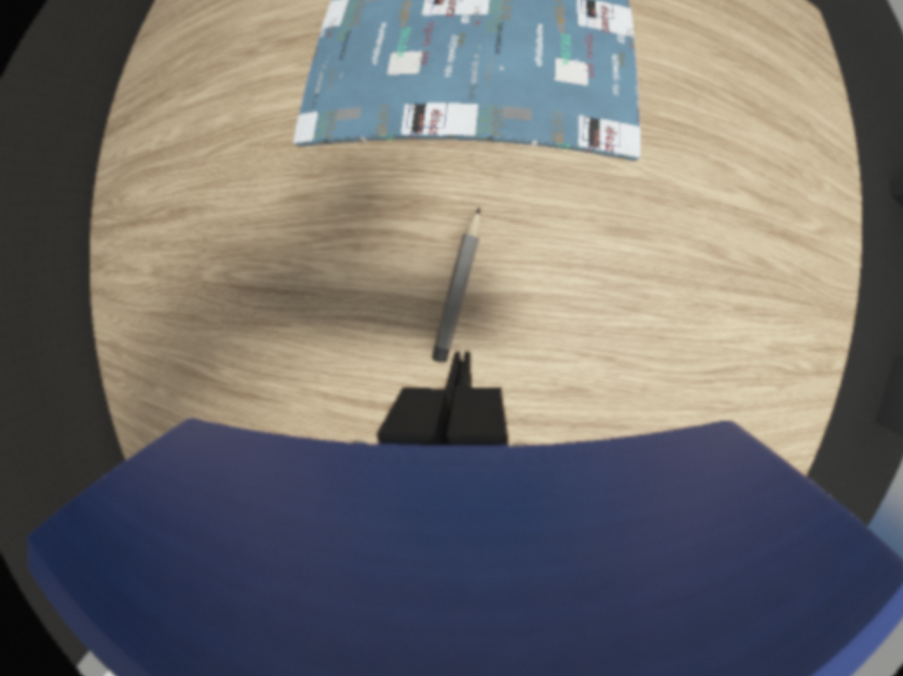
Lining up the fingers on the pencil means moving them 0.2 inches to the left and 1.3 inches up.
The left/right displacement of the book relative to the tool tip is 0.2 inches to the right.
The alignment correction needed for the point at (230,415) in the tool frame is 8.6 inches to the left and 3.0 inches down.
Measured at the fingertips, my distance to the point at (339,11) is 11.1 inches.
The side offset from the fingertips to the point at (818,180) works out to 12.8 inches to the right.
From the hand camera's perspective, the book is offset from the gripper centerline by 7.4 inches up.
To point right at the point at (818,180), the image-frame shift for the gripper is up.
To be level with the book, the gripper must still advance 2.1 inches.
